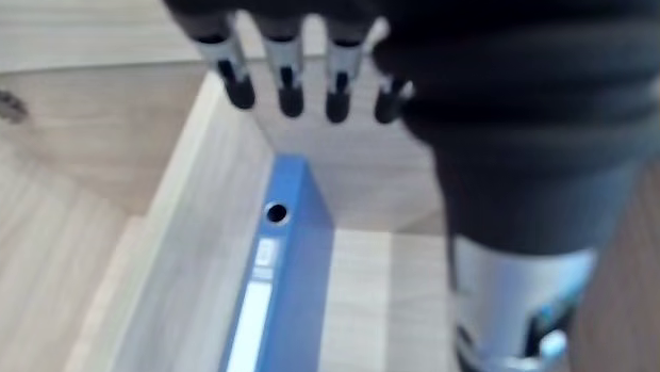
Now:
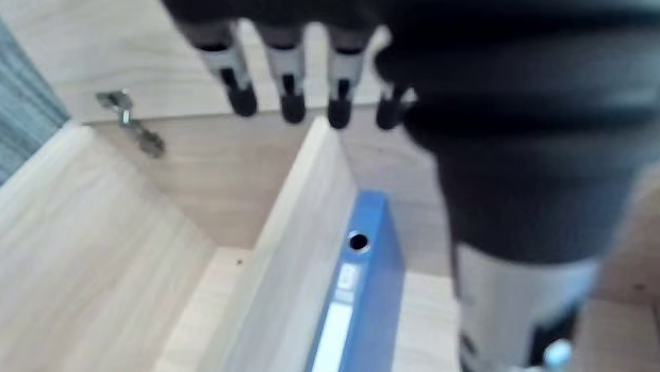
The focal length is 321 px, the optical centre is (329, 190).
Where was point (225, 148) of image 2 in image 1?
[105, 108]
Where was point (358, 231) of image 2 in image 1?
[276, 202]
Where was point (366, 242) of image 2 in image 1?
[285, 213]
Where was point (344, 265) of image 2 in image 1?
[261, 240]
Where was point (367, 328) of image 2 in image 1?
[292, 299]
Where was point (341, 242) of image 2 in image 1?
[257, 213]
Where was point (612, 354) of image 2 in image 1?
hidden
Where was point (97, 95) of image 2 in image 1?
out of view
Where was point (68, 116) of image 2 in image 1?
out of view
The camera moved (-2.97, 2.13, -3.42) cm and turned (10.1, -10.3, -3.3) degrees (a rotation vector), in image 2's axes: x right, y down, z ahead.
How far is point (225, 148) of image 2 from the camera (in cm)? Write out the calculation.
Match in image 1: (105, 108)
Lens distortion: small
Without the rotation = (105, 108) rotated by (-10.1, 10.3, 3.3) degrees = (190, 162)
Parallax in x = 190 − 225 = -35 px
Pixels from centre = 190 − 329 = -139 px
Depth = (focal length × move right − pixels from centre × move ahead) ÷ parallax = (321 × (-2.97) − (-139) × (-3.42)) ÷ (-35) = (-953.37 − 475.38) ÷ (-35) = -1428.75 ÷ (-35) = 40.8 cm
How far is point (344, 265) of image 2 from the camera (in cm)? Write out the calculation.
Match in image 1: (261, 240)
Lens distortion: small
Without the rotation = (261, 240) rotated by (-10.1, 10.3, 3.3) degrees = (314, 296)
Parallax in y = 296 − 265 = 31 px
Pixels from centre = 296 − 190 = 106 px
Depth = (focal length × move down − pixels from centre × move ahead) ÷ parallax = (321 × 2.13 − 106 × (-3.42)) ÷ 31 = (683.73 − (-362.52)) ÷ 31 = 1046.25 ÷ 31 = 33.8 cm
